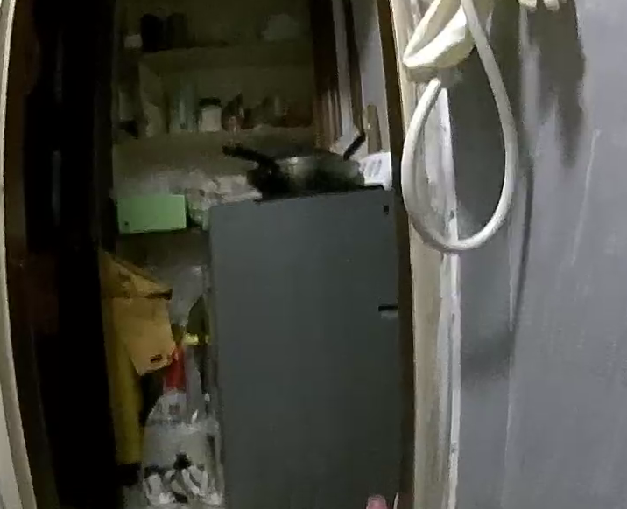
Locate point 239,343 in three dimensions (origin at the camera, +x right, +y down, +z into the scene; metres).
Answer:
(-0.156, 0.186, 1.120)

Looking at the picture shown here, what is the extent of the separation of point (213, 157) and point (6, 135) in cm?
127.1

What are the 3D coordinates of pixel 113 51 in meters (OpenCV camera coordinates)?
(-0.773, -0.860, 1.965)

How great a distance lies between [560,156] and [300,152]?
0.859 meters

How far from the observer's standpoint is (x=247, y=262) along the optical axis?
1132mm

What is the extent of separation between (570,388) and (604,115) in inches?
13.78

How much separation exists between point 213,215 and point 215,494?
0.834 meters

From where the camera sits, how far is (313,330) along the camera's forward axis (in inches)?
45.38

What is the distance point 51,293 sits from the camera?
1.372 metres

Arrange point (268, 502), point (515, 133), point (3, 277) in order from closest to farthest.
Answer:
point (515, 133) → point (3, 277) → point (268, 502)

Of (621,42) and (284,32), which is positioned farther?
(284,32)

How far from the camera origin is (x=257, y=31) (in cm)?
211.2

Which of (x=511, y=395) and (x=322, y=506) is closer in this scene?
(x=511, y=395)

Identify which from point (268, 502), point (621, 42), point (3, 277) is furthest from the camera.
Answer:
point (268, 502)

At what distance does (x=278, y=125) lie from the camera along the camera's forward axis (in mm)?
2081

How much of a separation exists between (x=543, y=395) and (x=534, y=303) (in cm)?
13.4

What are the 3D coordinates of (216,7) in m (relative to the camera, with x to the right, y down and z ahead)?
(-0.386, -1.075, 2.100)

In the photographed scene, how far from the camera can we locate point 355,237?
3.897 feet

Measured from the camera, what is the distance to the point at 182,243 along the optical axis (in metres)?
1.920

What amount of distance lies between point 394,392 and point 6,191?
2.944ft

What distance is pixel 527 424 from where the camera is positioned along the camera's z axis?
0.738m

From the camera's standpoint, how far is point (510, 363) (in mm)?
805

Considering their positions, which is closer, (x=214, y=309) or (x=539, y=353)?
(x=539, y=353)
